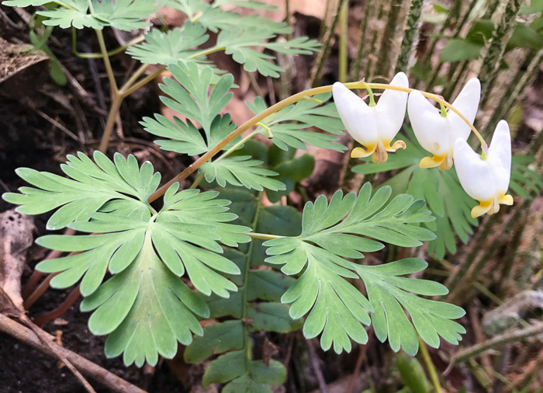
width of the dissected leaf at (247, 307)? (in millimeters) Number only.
30
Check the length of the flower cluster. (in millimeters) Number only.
49
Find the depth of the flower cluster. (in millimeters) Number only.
137
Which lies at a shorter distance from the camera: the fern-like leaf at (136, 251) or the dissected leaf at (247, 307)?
fern-like leaf
